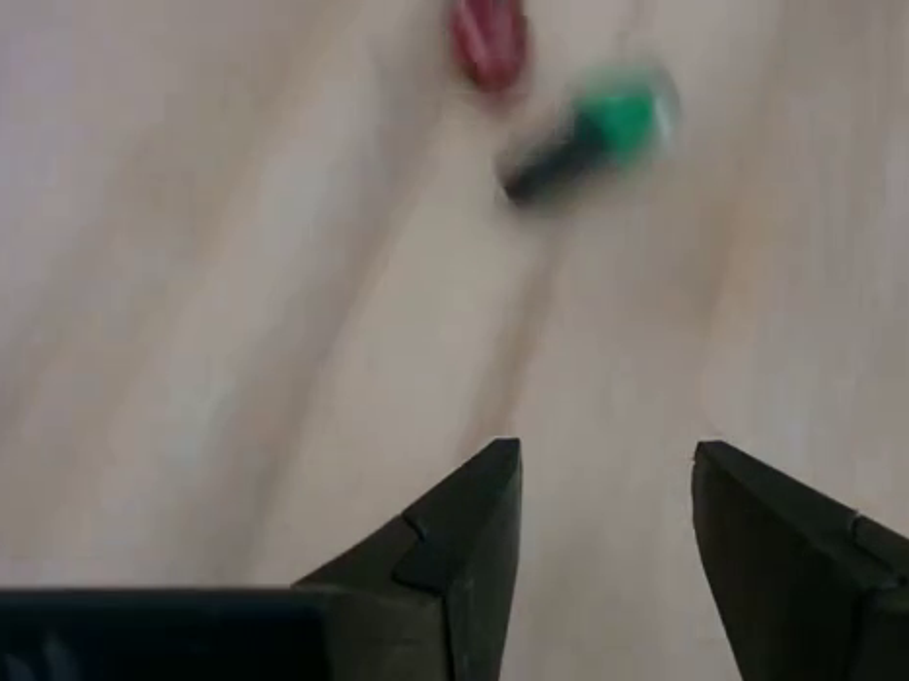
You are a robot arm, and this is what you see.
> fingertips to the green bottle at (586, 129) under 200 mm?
Yes.
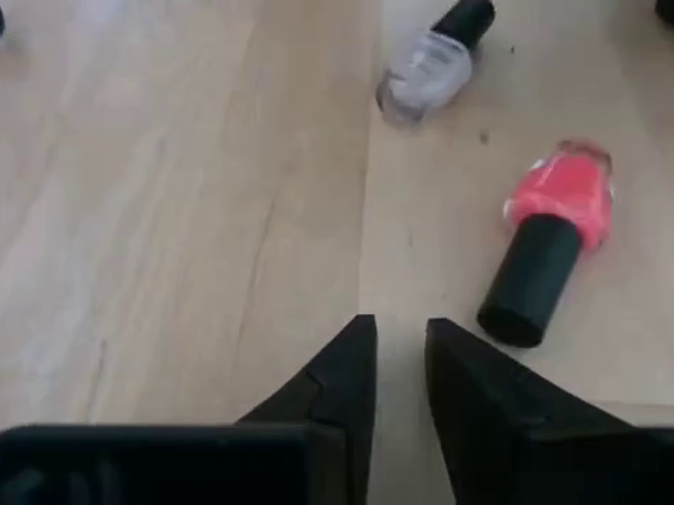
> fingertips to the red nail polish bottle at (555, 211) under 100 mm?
Yes.
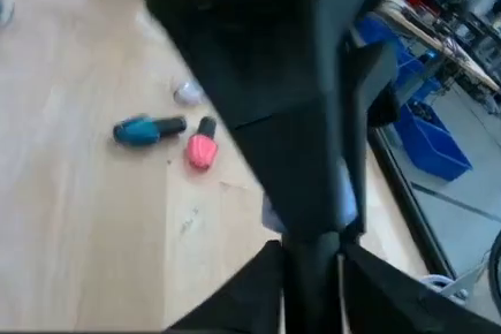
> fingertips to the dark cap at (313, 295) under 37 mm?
Yes.
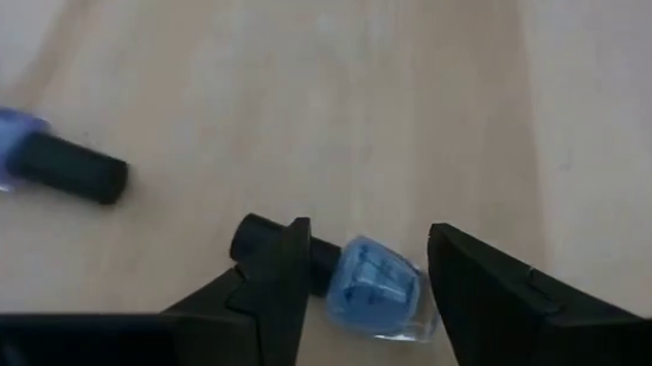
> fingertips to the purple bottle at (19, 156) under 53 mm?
No.
